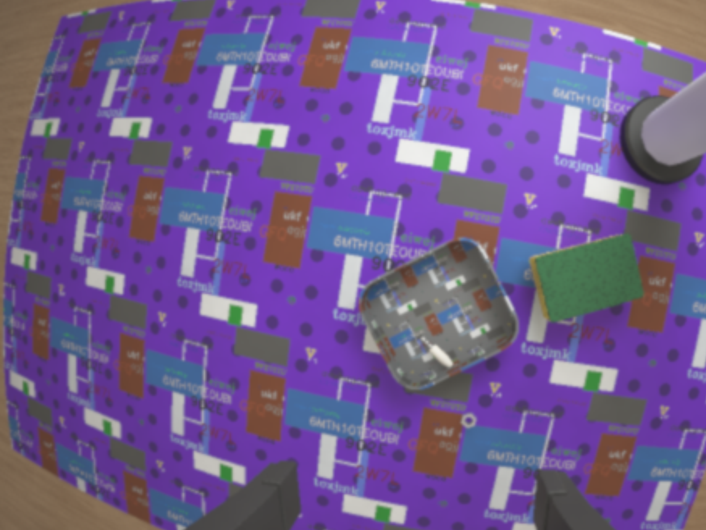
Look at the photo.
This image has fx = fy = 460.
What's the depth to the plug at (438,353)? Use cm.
40.6 centimeters.
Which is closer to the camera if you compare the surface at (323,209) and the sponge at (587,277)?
The sponge at (587,277).
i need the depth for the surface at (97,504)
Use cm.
137.3 centimeters.
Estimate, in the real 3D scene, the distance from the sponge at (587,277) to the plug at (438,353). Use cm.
15.1 centimeters.
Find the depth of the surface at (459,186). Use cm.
41.3 centimeters.
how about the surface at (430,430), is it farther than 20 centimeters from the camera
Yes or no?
Yes.
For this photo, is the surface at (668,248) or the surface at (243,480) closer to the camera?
The surface at (668,248).
